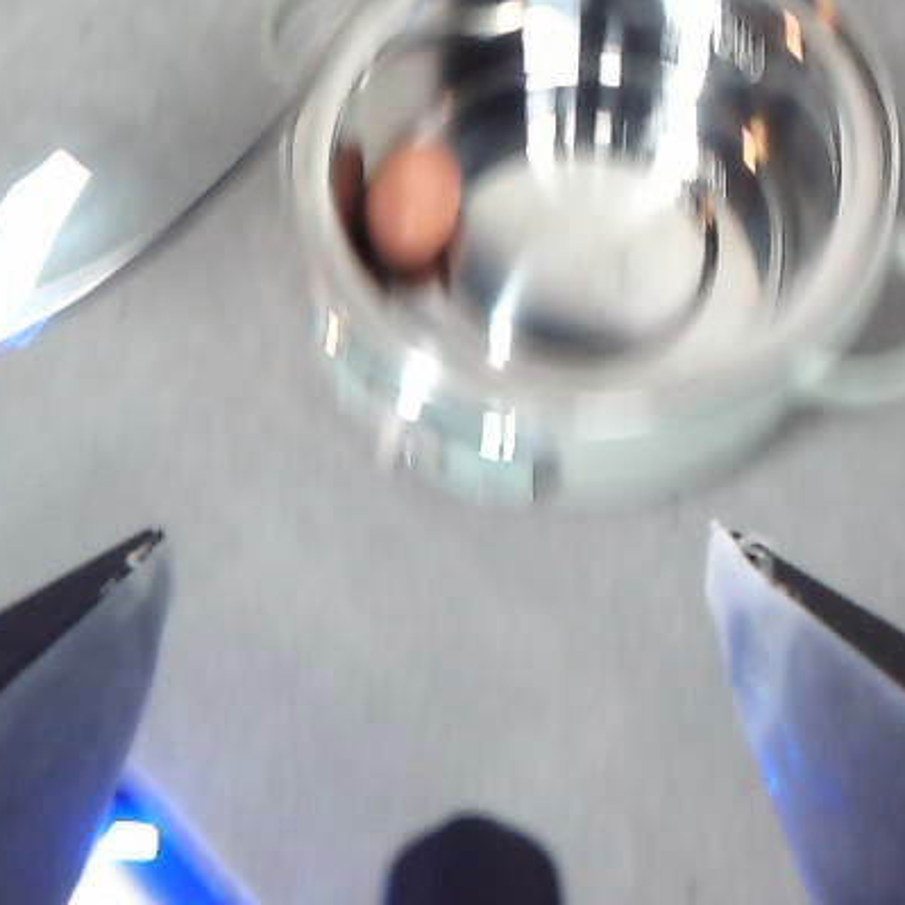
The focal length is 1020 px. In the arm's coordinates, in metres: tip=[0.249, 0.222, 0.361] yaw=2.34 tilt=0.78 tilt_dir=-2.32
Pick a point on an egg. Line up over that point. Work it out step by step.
Egg: pixel (413, 191)
Going straight down, the gripper lands at: (494, 727)
Gap right in the picture ≈ -0.032 m
Gap up in the picture ≈ 0.214 m
Picture right, in the arm's axes = (cos(yaw), sin(yaw)) = (cos(2.34), sin(2.34)) = (-0.696, 0.718)
Picture up, in the arm's axes = (-sin(yaw), cos(yaw)) = (-0.718, -0.696)
Move = gap right × picture right + gap up × picture up = -0.032 × (-0.696, 0.718) + 0.214 × (-0.718, -0.696) = (-0.131, -0.172) m
New position = tip + move = (0.249, 0.222) + (-0.131, -0.172) = (0.118, 0.050) m
Length of the move = √((-0.131)² + (-0.172)²) = 0.216 m
Lined up before the move (within 0.02 m)? 0.216 ≥ 0.02, so no
